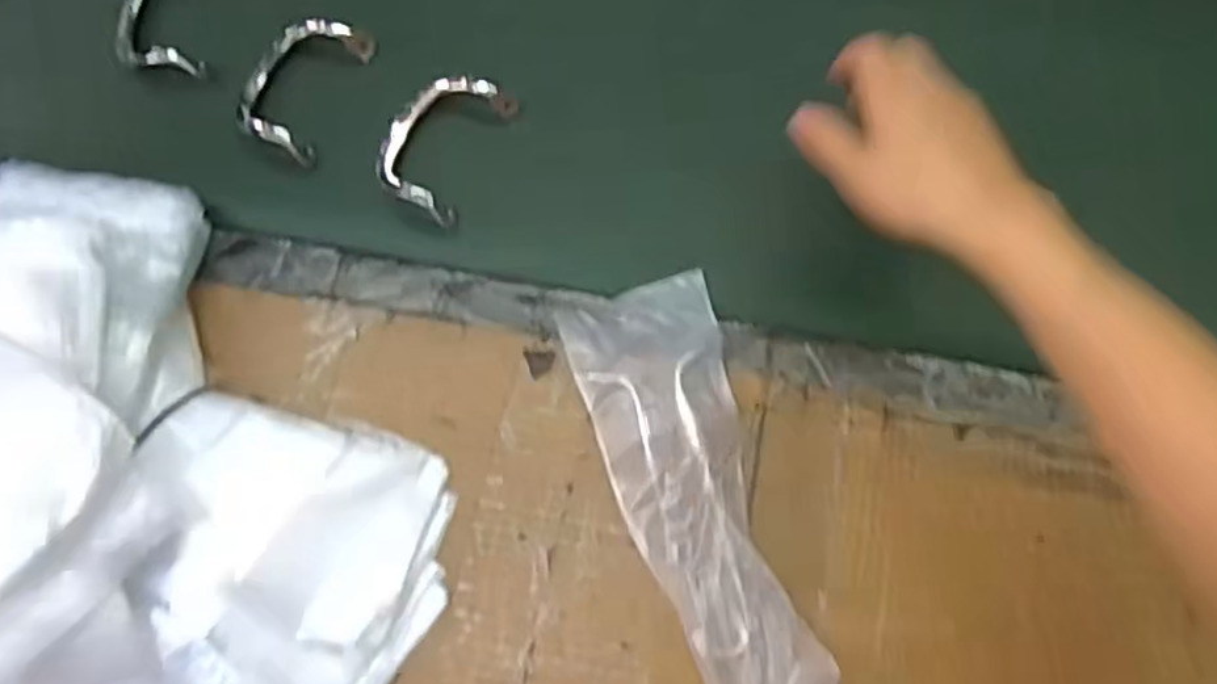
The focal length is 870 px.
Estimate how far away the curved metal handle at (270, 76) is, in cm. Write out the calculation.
Edges: (337, 20), (267, 148)
Real span ≈ 9.6 cm
Span in pixels = √((337 - 267)² + (148 - 20)²) = 146 px
Distance from the camera = focal length × real span / span in pixels = 870 × 9.6 / 146 = 57.2 cm
